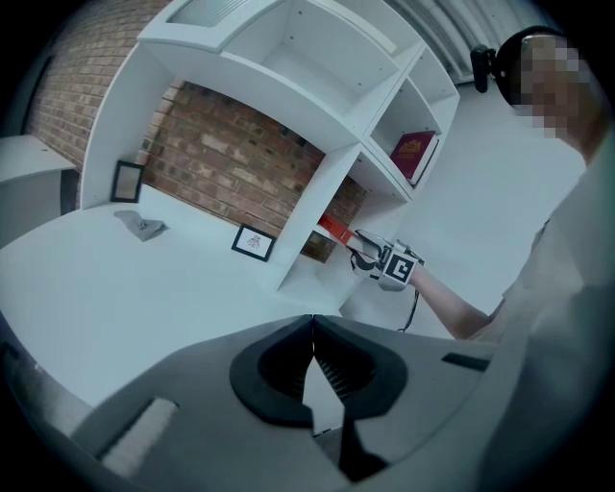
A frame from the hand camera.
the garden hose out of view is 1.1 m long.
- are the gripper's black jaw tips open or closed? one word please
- closed
- Estimate how far from the lens point <409, 294> is. Answer in centimetres.
- 64.3 centimetres
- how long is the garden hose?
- the garden hose is 1.1 m long.
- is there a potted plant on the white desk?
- no, there's no potted plant on the desk.
- I'm trying to figure out how much farther back point <243, 149> is than the book at <334, 228>. Any idea (centimetres)?
- 10.3 centimetres
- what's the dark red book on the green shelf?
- the shelf is white, not green
- Point <240, 166>: less than 40 centimetres from camera? (yes/no)
- No
- Of point <433, 258> and point <274, 138>, which sits deeper in the scene?
- Point <433, 258>
